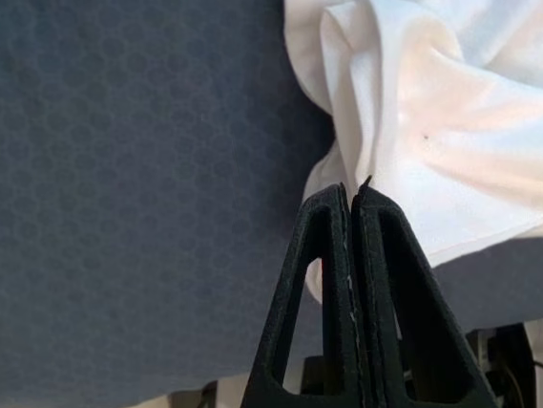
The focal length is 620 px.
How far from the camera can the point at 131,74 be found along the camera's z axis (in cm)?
19.4

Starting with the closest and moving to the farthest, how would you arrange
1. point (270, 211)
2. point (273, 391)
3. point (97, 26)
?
point (273, 391), point (97, 26), point (270, 211)

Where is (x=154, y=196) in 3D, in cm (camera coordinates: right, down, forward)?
(-3.9, -0.2, 20.8)

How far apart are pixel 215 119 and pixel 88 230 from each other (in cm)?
5.5

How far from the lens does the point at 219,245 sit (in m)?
0.221

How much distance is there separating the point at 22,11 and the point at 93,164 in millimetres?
48

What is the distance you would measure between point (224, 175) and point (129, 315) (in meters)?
0.062

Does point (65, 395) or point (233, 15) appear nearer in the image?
point (233, 15)

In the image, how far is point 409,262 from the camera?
10.3cm

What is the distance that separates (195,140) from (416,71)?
76mm

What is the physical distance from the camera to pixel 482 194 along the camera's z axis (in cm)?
23.0

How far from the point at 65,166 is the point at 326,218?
0.378ft

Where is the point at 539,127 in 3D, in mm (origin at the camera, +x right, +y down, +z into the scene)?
(103, -29, 237)

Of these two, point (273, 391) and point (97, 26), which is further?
point (97, 26)

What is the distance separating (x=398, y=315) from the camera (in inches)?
4.05

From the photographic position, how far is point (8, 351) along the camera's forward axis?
21.9 centimetres

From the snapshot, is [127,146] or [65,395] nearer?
[127,146]

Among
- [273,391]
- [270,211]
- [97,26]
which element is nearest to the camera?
[273,391]

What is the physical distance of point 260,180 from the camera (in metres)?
0.219

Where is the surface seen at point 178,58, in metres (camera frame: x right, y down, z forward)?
(-0.029, -0.045, 0.198)

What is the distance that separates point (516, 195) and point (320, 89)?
91 mm

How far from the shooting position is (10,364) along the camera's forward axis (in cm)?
22.3

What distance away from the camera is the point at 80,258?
20.9 cm
